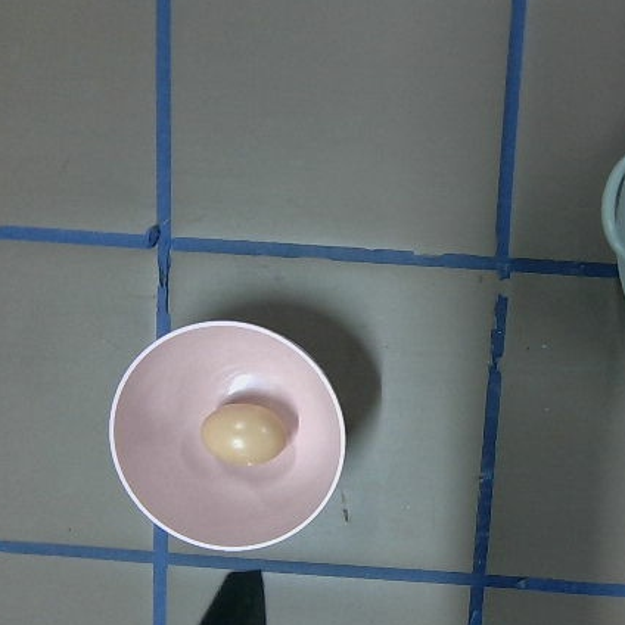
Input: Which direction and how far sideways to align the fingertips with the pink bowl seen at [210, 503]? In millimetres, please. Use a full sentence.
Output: To be in line with the pink bowl, the fingertips should slide 156 millimetres to the left.
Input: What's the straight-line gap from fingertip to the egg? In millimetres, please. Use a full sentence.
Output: The Euclidean distance from the gripper fingertips to the egg is 328 millimetres.
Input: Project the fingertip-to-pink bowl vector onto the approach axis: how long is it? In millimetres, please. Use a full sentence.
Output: Looking down the gripper's axis, the fingertips are behind the pink bowl by 302 millimetres.
